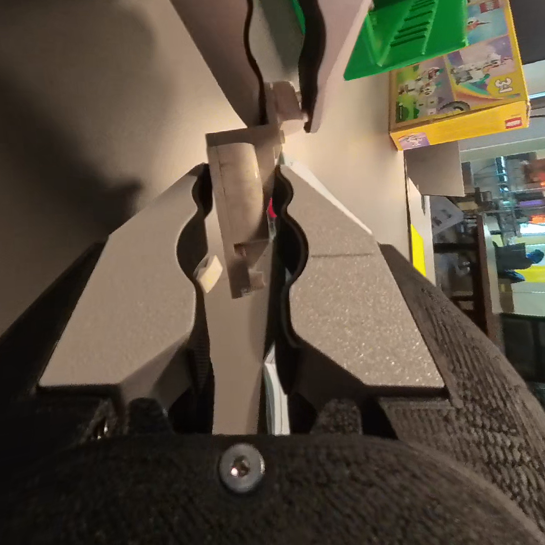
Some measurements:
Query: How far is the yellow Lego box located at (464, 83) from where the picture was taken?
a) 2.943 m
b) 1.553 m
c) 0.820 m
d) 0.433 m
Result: d
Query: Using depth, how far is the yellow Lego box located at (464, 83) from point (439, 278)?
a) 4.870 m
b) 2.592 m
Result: a
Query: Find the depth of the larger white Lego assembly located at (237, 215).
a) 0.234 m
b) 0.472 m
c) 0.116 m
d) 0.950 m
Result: c
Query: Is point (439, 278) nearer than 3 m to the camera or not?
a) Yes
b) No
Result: b
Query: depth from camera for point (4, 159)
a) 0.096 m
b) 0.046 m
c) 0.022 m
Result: a
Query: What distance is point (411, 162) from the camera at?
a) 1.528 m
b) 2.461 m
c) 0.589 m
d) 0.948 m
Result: c
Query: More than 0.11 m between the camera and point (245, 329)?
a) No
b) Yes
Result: b
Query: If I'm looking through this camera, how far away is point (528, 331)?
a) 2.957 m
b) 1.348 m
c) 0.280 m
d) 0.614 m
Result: a
